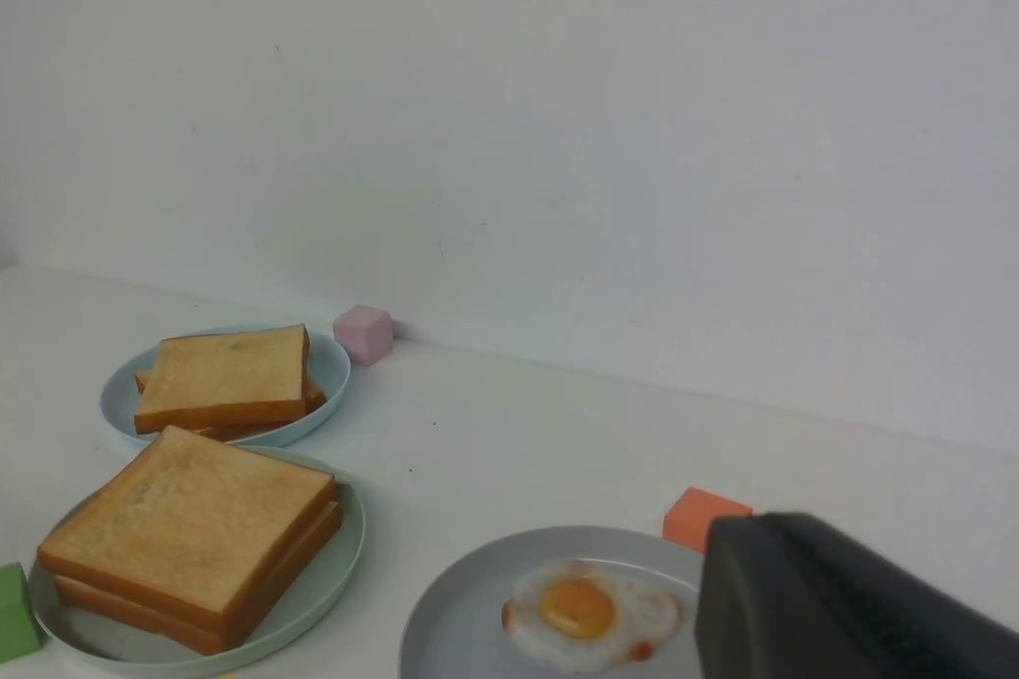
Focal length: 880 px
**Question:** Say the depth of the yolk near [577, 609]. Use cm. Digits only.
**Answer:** 45.1

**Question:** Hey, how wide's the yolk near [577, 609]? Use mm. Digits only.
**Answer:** 37

